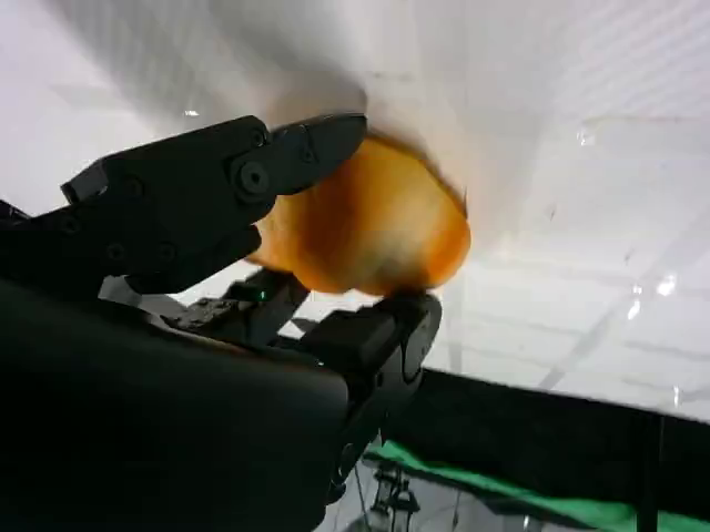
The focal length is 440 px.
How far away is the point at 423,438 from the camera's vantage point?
72.5 cm

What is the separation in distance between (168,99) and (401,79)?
0.087 metres

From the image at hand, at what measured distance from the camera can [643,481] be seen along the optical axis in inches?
24.27

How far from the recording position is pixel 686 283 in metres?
0.173

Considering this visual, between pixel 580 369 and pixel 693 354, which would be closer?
pixel 693 354

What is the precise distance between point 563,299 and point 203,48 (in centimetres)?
19.3

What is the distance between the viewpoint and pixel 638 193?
132mm

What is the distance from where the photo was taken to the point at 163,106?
0.157m

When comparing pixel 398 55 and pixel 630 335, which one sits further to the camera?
pixel 630 335

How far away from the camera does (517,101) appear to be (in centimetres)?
11.1

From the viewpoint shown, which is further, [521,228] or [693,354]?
[693,354]

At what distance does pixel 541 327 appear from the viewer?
264 mm

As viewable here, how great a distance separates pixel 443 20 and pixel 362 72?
0.027m

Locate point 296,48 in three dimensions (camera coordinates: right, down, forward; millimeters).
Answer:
(-16, -59, 115)

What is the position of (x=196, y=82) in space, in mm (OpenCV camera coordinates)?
(-51, -60, 139)

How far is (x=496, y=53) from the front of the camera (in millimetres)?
100

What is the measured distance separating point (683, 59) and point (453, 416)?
0.699 metres

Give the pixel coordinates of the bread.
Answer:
(372, 227)
